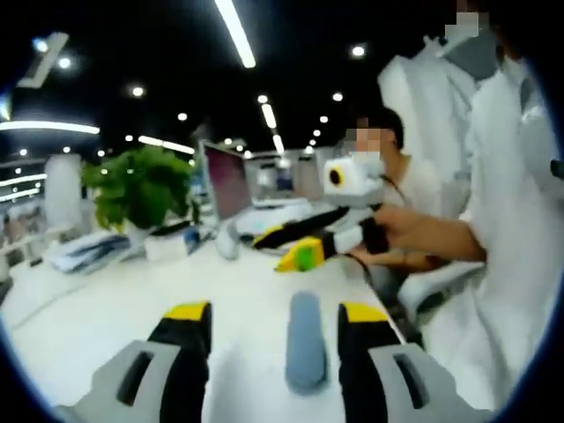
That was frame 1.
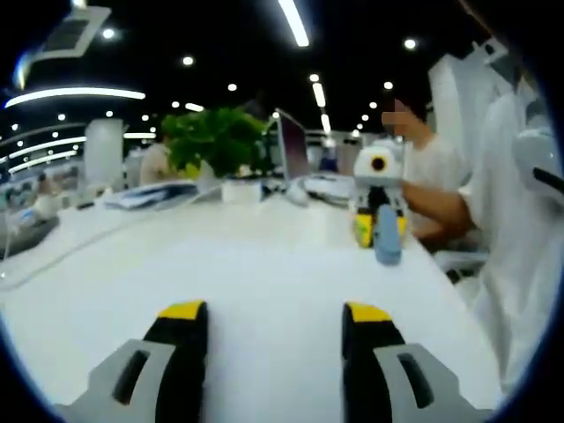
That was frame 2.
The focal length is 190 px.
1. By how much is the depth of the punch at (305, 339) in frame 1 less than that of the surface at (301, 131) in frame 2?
68 cm.
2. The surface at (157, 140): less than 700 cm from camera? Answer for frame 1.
Yes.
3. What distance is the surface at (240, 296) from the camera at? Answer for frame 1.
22 cm.
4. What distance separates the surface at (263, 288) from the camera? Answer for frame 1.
23 cm.
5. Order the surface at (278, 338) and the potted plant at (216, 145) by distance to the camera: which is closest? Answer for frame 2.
The surface at (278, 338).
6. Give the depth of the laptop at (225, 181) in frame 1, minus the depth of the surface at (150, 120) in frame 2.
-343 cm.
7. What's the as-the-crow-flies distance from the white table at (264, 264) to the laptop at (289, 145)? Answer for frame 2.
49 cm.
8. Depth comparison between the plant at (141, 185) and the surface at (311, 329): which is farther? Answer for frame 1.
The plant at (141, 185).
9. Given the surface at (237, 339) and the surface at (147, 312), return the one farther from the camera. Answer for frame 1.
The surface at (147, 312).
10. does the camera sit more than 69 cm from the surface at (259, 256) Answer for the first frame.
No.
